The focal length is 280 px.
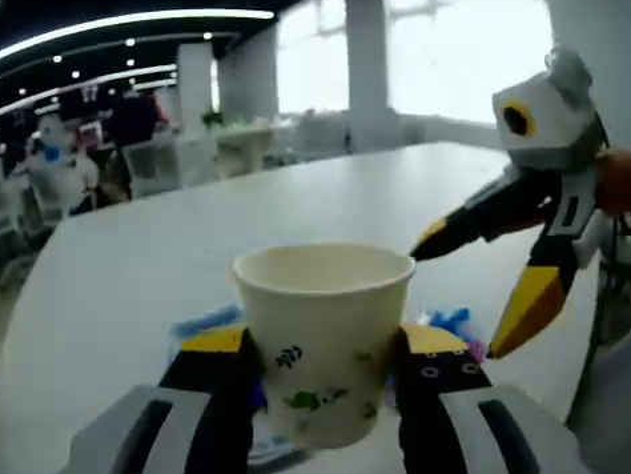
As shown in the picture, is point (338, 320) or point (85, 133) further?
point (85, 133)

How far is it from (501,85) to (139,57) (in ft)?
20.705

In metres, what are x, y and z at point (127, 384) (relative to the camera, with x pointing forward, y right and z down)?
(0.244, -0.219, 0.180)

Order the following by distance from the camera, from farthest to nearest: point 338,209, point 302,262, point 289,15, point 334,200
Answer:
point 289,15
point 334,200
point 338,209
point 302,262

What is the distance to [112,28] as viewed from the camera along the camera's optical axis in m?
2.766

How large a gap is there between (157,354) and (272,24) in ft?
17.046

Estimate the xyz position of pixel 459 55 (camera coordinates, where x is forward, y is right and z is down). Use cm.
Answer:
(182.6, 125.3, -153.1)

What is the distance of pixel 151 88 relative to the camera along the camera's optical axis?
4532 millimetres

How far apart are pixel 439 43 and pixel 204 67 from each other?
4.583 meters

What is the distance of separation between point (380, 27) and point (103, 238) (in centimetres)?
306.5

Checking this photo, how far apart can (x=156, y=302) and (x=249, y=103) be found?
17.946ft

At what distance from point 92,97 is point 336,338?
10.720 feet

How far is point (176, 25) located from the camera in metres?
3.479

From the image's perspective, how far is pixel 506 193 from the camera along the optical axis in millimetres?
177

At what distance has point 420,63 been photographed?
7.124ft

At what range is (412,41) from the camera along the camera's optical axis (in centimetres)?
213.5

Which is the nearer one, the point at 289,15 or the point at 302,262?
the point at 302,262

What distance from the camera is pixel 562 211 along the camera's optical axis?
11.8cm

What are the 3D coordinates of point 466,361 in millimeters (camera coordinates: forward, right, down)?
(74, 47, 41)

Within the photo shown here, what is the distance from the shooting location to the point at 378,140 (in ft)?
5.201

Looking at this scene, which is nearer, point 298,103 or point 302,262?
point 302,262

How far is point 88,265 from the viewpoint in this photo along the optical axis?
1.538 feet

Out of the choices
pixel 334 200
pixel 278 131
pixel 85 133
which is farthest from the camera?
pixel 278 131
